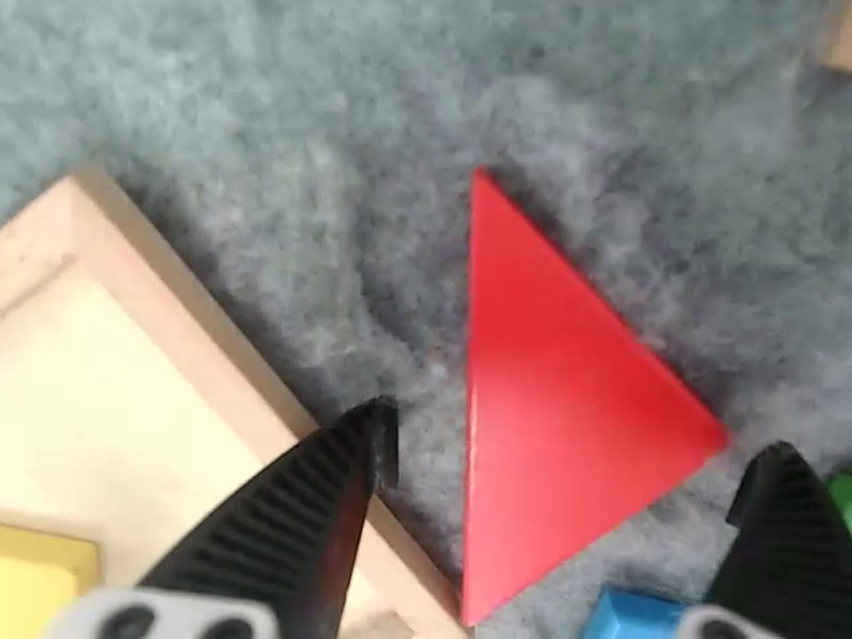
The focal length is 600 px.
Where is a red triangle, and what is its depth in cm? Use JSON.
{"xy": [559, 414], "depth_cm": 11.1}
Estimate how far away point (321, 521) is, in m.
0.09
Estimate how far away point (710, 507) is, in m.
0.12
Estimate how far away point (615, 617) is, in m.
0.13
